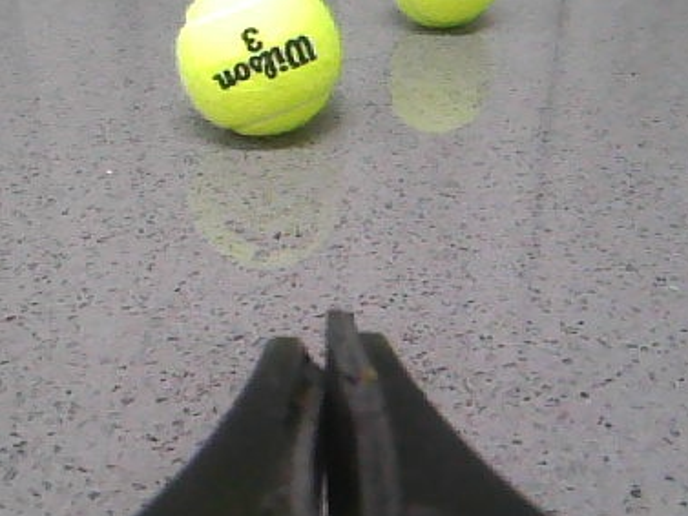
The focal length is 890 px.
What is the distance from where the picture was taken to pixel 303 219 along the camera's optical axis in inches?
12.60

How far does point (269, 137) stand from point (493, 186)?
0.332ft

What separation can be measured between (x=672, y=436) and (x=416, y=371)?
65mm

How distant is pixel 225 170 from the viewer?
35.5 cm

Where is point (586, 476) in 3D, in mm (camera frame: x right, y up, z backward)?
(55, -50, -212)

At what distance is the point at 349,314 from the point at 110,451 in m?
0.072

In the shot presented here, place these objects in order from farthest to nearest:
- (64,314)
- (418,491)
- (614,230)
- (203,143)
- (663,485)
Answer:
(203,143)
(614,230)
(64,314)
(663,485)
(418,491)

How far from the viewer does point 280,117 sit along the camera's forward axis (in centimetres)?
36.2

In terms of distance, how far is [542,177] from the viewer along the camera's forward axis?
1.137 ft

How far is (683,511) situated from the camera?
7.99 inches

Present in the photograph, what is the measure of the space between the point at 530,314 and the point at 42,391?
0.139 m

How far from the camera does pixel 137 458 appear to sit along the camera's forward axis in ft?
0.713

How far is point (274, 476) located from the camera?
85 mm

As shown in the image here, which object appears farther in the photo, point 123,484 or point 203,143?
point 203,143

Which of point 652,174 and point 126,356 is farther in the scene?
point 652,174

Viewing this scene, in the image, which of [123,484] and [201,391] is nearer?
[123,484]

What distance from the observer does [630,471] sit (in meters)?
0.213

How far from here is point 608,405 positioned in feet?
0.763

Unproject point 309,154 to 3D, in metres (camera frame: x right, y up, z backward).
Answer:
(-0.014, 0.043, -0.367)

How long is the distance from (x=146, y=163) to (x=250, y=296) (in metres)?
0.112

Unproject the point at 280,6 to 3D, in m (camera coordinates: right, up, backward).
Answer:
(-0.025, 0.100, -0.348)

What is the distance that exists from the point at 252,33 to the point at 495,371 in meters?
0.171

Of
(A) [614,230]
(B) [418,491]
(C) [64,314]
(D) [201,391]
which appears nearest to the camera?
(B) [418,491]
